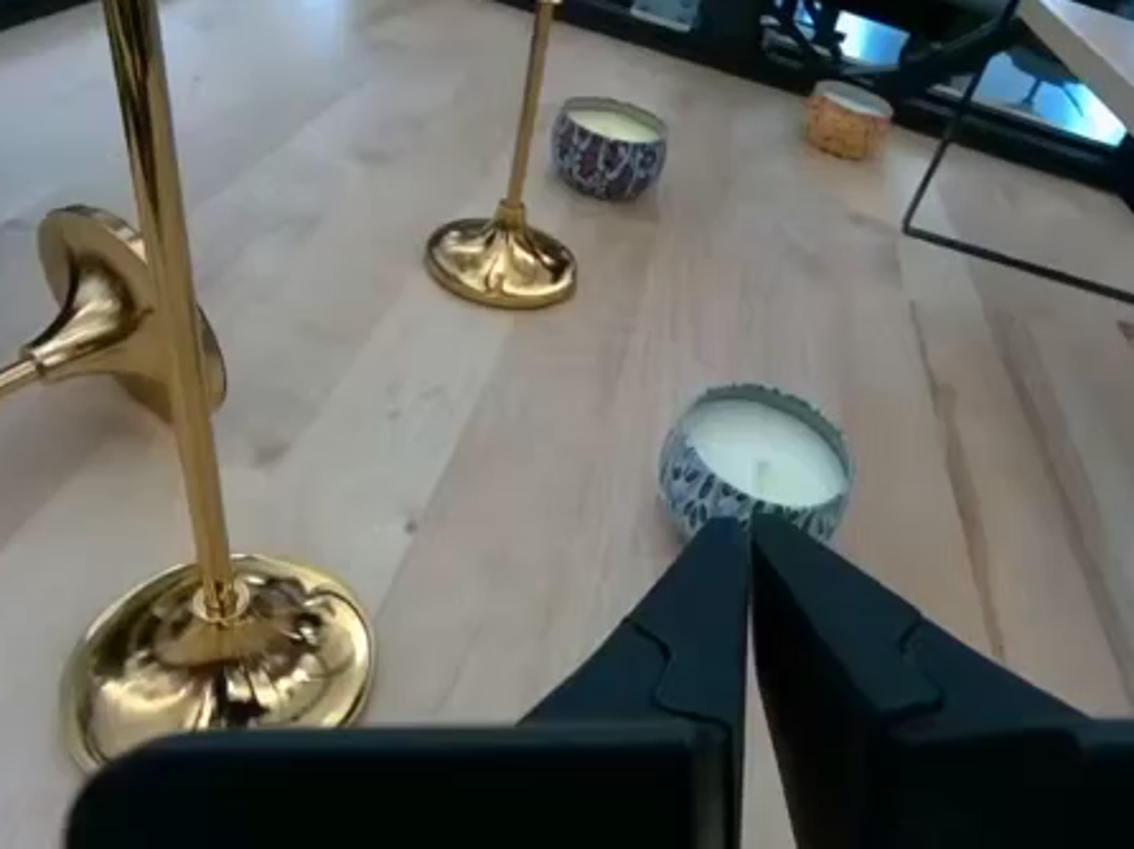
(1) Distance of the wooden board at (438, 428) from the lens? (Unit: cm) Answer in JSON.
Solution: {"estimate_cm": 28.2}
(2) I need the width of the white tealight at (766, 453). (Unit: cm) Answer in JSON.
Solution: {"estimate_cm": 5.2}
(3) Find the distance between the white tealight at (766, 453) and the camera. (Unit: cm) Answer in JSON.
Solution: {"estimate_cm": 26.9}
